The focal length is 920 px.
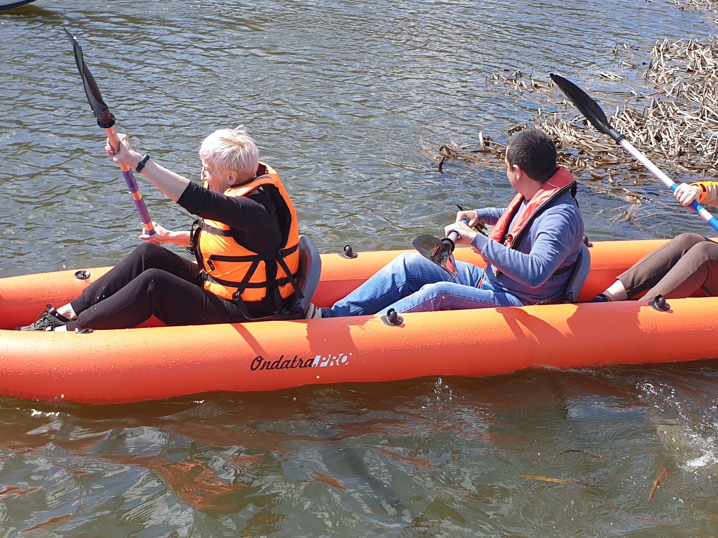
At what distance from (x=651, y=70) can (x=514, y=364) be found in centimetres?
718

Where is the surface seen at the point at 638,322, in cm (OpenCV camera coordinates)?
(143, 27, 460)

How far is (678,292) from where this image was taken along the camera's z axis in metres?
4.84

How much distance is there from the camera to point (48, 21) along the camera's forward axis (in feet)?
37.8

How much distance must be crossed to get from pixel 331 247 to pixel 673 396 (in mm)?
2515

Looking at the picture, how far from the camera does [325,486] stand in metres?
3.75

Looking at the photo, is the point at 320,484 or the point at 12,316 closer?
the point at 320,484

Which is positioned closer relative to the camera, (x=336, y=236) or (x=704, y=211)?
(x=704, y=211)

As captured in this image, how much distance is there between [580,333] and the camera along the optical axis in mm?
4513

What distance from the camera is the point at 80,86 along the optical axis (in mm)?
9104

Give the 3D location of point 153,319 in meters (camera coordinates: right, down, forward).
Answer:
(-1.00, 0.25, 4.56)

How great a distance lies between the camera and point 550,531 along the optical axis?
3.49m

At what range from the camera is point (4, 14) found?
11822mm

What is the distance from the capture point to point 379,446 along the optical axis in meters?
4.04

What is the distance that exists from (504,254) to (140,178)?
402 cm

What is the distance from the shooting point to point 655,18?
542 inches

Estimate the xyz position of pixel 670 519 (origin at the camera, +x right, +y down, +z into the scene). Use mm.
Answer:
(1246, 1003, 3571)

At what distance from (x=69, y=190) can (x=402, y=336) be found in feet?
11.3

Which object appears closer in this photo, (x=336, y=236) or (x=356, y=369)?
(x=356, y=369)

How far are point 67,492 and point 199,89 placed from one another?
621 centimetres

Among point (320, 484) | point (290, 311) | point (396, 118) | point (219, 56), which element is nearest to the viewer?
point (320, 484)

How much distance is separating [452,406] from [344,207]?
2.67 m

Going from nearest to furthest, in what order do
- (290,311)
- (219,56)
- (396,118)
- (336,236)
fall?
(290,311)
(336,236)
(396,118)
(219,56)
